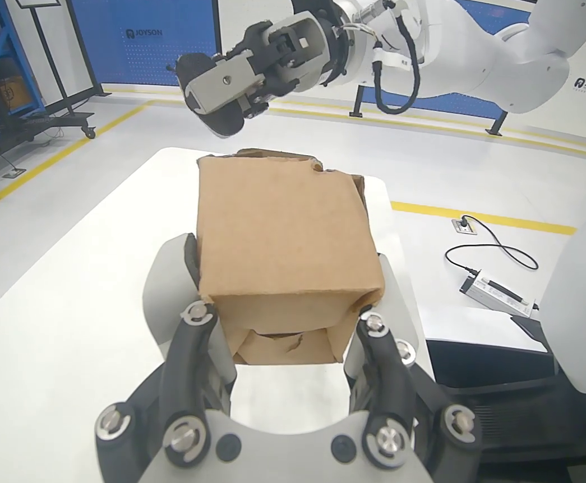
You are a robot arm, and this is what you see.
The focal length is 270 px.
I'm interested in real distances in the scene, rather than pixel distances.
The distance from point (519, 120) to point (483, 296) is 274.8 cm.
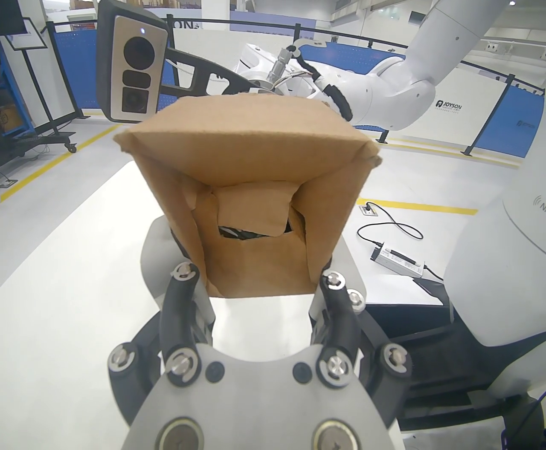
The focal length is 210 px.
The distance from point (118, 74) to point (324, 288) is 17.1 cm.
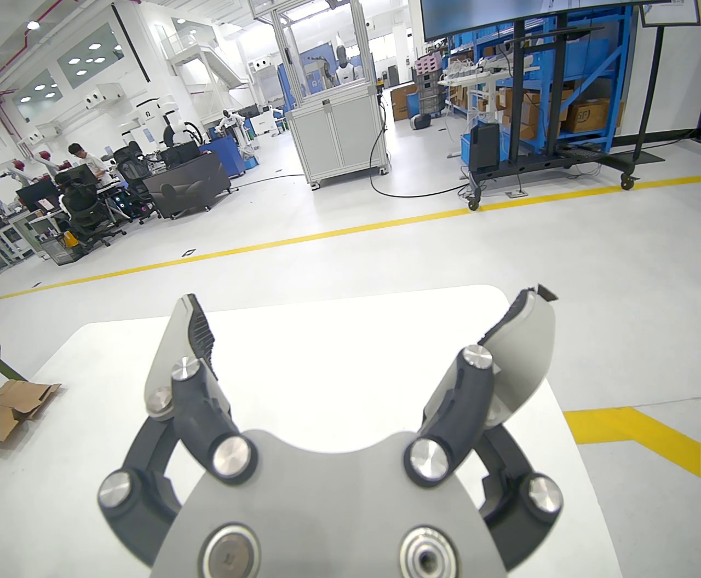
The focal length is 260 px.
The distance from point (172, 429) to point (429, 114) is 523.5 cm.
